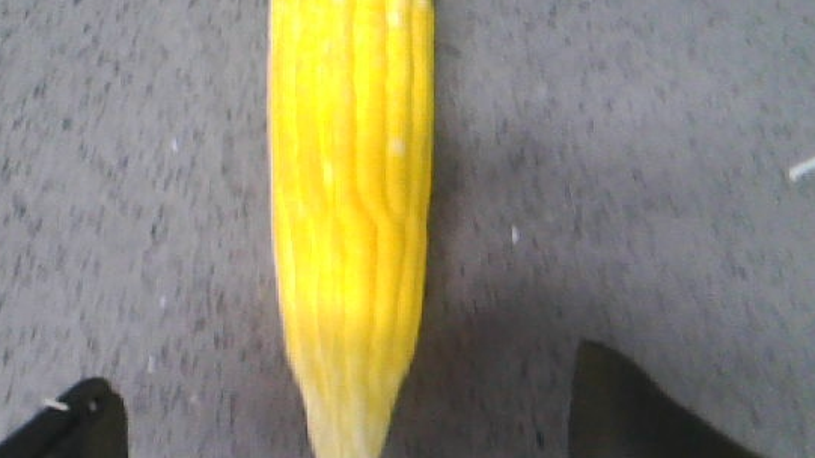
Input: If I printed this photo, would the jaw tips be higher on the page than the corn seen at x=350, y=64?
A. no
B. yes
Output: A
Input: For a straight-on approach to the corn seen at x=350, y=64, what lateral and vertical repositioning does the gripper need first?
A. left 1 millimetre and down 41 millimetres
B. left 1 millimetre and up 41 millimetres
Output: B
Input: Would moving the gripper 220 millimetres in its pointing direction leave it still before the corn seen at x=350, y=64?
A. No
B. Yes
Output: A
